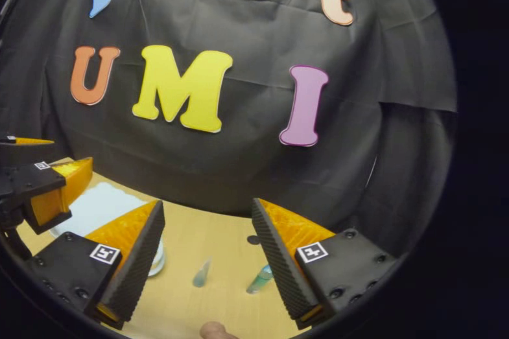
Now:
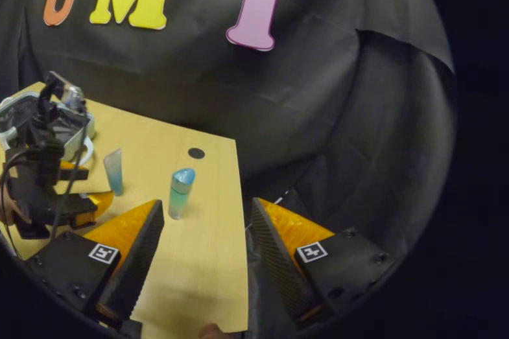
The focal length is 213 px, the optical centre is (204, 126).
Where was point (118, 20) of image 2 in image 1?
[168, 119]
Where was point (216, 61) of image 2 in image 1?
[269, 160]
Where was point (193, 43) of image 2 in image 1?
[247, 142]
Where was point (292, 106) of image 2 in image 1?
[333, 187]
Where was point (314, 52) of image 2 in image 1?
[350, 136]
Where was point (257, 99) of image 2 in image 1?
[304, 187]
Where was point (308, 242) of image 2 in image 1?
on the gripper
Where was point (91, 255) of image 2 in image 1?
on the gripper
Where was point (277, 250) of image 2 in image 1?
on the gripper
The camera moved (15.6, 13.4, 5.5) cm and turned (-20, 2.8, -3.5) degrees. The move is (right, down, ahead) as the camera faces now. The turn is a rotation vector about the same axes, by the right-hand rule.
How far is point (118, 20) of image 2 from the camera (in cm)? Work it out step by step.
Same point in image 1: (168, 119)
Lens distortion: too large to triangulate
Estimated depth ≈ 65.3 cm
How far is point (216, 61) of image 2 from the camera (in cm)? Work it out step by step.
Same point in image 1: (269, 160)
Lens distortion: too large to triangulate
Estimated depth ≈ 70.4 cm
